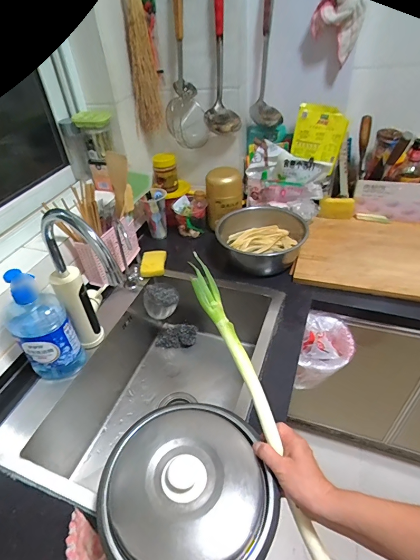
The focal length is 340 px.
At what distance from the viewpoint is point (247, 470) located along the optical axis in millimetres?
465

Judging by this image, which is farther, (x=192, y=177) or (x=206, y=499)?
(x=192, y=177)

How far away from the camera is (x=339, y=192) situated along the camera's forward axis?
106.4cm

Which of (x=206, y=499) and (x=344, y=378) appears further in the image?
(x=344, y=378)

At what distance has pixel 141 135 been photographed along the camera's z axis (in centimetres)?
103.7

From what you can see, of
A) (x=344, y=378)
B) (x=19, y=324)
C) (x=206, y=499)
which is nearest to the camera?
(x=206, y=499)

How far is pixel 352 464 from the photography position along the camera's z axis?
1.243 m

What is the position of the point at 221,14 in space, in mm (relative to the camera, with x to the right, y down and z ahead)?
(28, -639, 824)

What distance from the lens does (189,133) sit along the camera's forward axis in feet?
3.396

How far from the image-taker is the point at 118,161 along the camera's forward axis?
0.812 m

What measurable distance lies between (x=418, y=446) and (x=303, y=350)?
0.710 metres

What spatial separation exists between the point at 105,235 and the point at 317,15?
74.0 cm

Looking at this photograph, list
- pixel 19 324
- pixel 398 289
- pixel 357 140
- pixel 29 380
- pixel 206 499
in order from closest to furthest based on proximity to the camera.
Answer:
pixel 206 499 → pixel 19 324 → pixel 29 380 → pixel 398 289 → pixel 357 140

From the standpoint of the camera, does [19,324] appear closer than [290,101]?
Yes

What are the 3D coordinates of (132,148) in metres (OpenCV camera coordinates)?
(-0.234, -0.392, 1.011)

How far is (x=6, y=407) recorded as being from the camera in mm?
684

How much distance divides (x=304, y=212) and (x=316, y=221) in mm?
76

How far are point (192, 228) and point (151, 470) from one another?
0.758m

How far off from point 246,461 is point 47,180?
880mm

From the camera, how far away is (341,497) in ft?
1.344

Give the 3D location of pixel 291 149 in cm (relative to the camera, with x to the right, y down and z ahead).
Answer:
(23.6, -38.0, 100.6)

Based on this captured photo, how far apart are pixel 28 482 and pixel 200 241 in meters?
0.765

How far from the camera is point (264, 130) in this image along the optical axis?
105.4cm
